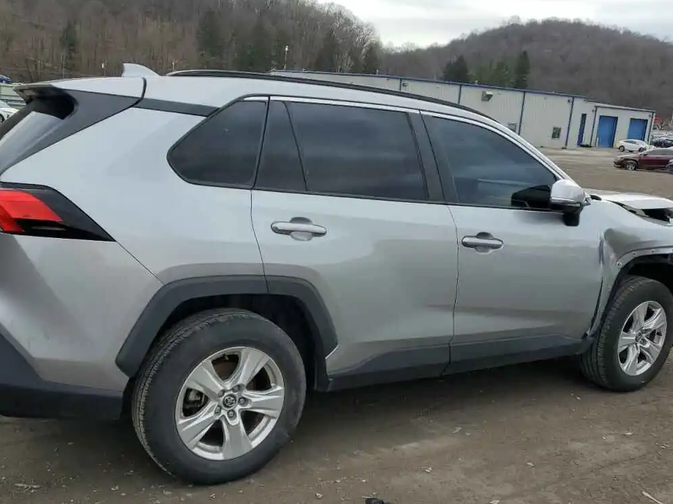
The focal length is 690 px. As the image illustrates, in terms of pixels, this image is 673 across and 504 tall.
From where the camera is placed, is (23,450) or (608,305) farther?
(608,305)

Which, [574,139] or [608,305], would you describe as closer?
[608,305]

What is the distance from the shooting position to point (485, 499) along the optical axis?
3.30 m

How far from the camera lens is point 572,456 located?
3803 mm

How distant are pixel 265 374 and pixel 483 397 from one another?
1.90m

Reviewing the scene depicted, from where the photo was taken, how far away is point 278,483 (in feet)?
10.9

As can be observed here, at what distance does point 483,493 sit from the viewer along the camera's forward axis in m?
3.35

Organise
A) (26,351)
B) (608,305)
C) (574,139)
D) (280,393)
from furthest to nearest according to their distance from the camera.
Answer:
(574,139) → (608,305) → (280,393) → (26,351)

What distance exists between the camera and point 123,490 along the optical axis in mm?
3174

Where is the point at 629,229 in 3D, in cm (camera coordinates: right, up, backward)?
(192, 14, -462)

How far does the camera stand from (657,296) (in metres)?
4.83

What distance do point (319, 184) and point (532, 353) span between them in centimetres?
183

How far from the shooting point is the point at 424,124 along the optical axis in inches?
153

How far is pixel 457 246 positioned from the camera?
3.73 meters

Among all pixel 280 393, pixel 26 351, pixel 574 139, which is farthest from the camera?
pixel 574 139

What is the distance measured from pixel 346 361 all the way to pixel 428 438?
0.81 meters

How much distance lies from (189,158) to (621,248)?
294 cm

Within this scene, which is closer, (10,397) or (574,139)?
(10,397)

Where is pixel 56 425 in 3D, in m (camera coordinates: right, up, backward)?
(-1.56, -0.96, -3.76)

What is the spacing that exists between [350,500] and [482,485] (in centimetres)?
69

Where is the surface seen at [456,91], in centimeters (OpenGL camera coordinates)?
(1156, 1541, -6795)

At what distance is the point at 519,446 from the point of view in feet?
12.8

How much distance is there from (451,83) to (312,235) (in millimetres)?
69020
